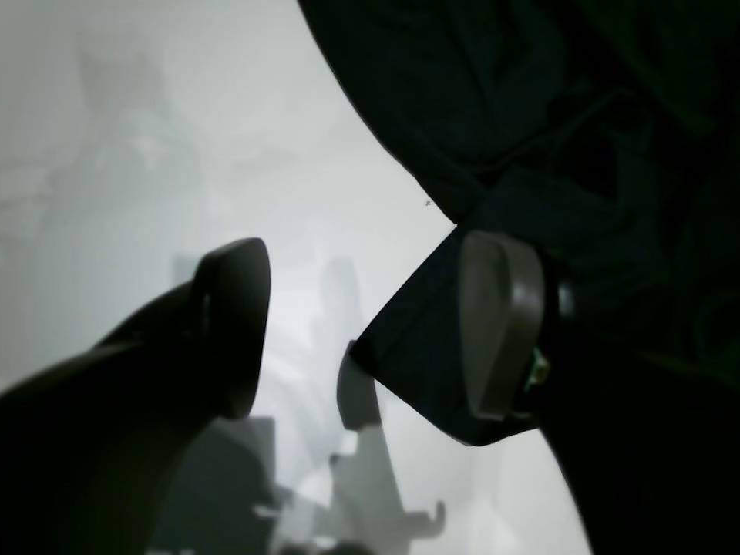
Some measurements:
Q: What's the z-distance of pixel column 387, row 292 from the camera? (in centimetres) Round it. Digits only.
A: 23
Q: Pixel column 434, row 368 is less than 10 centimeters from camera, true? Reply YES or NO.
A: NO
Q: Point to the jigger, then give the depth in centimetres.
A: No jigger visible
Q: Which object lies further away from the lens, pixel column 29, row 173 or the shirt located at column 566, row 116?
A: shirt located at column 566, row 116
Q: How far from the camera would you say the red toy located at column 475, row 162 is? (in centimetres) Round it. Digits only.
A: No red toy visible
